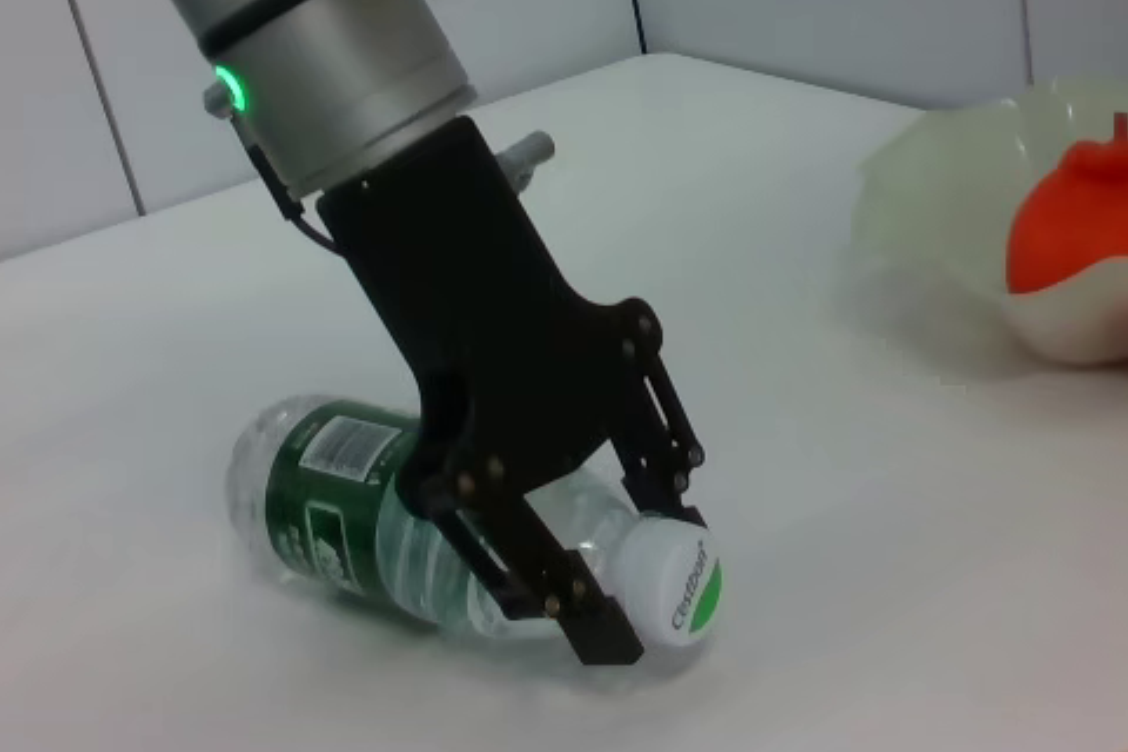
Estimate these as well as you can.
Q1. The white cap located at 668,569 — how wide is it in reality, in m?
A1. 0.03 m

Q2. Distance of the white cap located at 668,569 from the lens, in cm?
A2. 39 cm

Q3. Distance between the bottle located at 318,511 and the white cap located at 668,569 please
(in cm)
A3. 11 cm

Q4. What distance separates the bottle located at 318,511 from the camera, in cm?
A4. 44 cm

